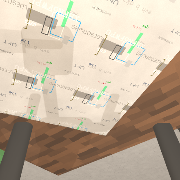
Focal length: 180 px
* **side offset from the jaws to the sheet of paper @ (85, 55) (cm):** 0.4 to the left
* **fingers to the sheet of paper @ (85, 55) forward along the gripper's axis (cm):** 11.7
